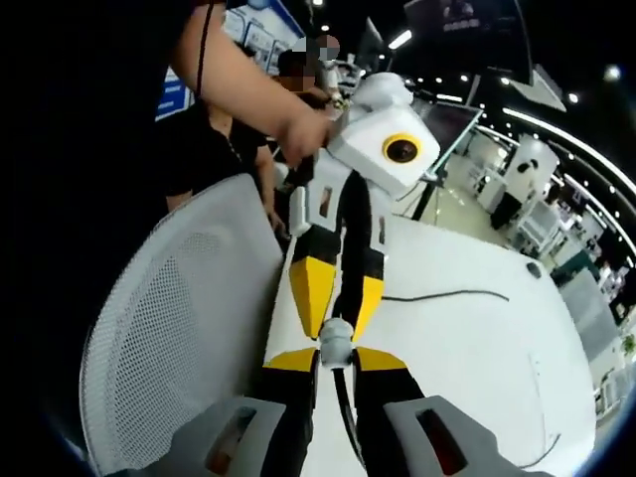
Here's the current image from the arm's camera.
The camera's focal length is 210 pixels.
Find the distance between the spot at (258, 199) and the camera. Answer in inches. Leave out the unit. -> 12.7
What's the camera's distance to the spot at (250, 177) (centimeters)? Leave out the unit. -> 29.8
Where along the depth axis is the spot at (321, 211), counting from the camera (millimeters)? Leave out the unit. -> 136
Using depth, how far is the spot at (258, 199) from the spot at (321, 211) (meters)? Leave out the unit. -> 0.223
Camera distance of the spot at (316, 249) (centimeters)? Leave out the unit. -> 12.3
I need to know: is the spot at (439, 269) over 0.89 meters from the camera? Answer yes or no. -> No.
